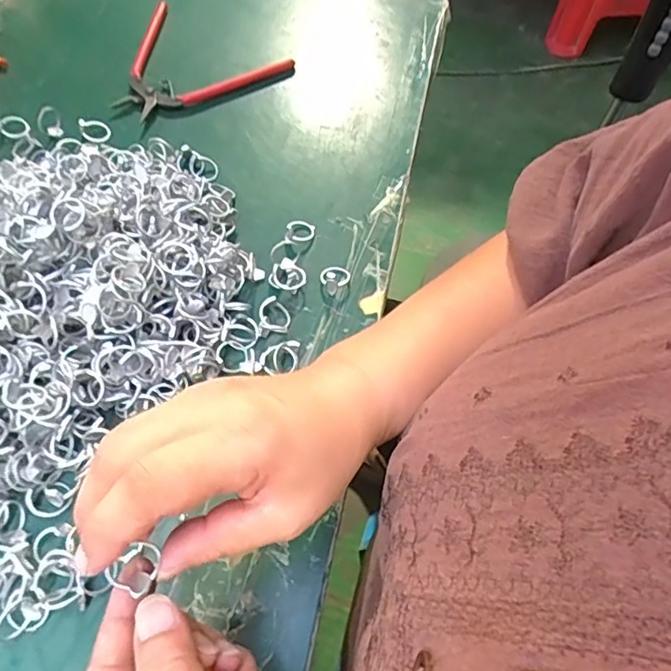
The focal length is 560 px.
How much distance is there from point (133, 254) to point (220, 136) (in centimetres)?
15.3

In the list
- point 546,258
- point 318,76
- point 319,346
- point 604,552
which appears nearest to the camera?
point 604,552

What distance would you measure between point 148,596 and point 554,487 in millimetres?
154

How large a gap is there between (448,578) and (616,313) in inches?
4.08

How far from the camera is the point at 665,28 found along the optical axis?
0.620m

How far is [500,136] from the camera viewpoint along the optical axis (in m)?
1.456

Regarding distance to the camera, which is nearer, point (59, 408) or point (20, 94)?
point (59, 408)

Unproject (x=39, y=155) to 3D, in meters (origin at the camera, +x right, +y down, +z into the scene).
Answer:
(-0.217, -0.131, 0.406)

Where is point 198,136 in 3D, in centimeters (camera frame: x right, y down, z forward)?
(-10.7, -15.5, 43.3)

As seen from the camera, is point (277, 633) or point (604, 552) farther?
point (277, 633)

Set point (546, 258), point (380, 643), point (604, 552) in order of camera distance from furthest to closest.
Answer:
1. point (546, 258)
2. point (380, 643)
3. point (604, 552)

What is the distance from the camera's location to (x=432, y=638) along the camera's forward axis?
6.92 inches

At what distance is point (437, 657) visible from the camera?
0.169 metres

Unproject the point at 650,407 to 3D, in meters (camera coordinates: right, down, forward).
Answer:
(0.091, 0.021, 0.160)

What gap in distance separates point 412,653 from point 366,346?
0.432 feet

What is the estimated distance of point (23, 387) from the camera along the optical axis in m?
0.309

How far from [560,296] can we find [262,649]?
0.222 metres

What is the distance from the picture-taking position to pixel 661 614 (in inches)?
5.51

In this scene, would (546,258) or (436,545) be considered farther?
(546,258)

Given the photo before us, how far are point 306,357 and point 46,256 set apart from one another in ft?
0.547

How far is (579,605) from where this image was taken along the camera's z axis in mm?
152

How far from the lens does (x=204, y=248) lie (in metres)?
0.359

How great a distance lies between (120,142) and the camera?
42.8 centimetres
